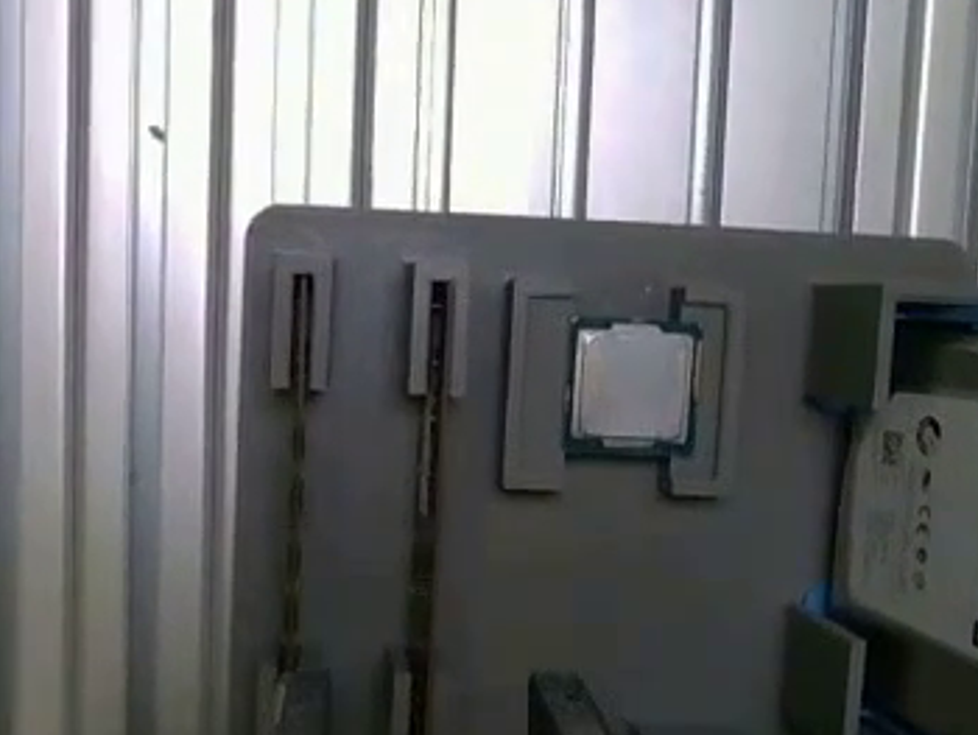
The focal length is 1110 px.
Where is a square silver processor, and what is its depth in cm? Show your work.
Position in the image: (632, 364)
Edges: (626, 445), (638, 322)
Size in the image = √((638 − 626)² + (445 − 322)²) = 124 px
Physical size ≈ 3.3 cm
Distance = focal length × physical size ÷ size in the image = 1110 × 3.3 ÷ 124 = 29.5 cm
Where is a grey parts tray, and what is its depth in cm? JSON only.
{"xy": [638, 574], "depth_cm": 31.6}
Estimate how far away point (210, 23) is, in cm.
30.6
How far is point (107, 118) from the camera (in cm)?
30.8
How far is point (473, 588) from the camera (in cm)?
31.5
